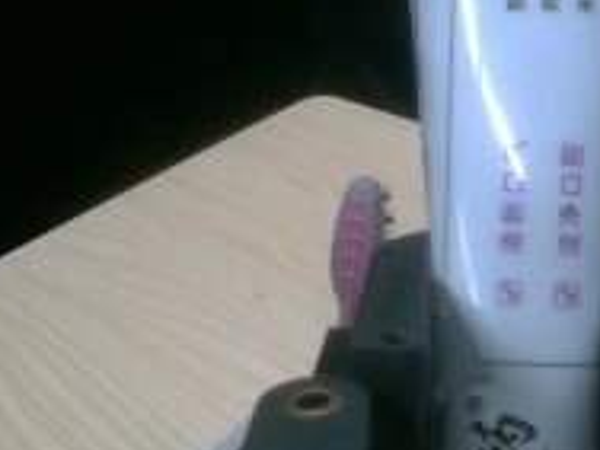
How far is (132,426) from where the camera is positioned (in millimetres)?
356

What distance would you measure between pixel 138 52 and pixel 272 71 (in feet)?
0.493

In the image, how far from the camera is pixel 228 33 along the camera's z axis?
0.701m

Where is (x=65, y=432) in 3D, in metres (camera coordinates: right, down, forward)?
(-0.112, 0.102, 0.365)

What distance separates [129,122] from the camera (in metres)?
0.655

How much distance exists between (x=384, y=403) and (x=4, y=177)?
22.98 inches

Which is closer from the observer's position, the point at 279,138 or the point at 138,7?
the point at 279,138

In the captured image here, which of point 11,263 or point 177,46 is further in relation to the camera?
point 177,46

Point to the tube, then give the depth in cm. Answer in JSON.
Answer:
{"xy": [518, 180], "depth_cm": 7.0}

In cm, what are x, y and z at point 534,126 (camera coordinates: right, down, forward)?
(2.4, -1.0, 6.8)

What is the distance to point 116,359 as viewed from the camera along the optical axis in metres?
0.400

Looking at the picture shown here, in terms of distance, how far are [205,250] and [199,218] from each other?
4.0cm

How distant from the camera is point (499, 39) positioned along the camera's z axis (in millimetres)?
69

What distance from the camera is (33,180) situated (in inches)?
24.24

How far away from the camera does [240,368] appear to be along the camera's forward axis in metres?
0.369

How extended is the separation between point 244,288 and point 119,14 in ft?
1.047

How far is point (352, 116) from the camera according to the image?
0.576 m

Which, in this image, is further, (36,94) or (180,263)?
(36,94)
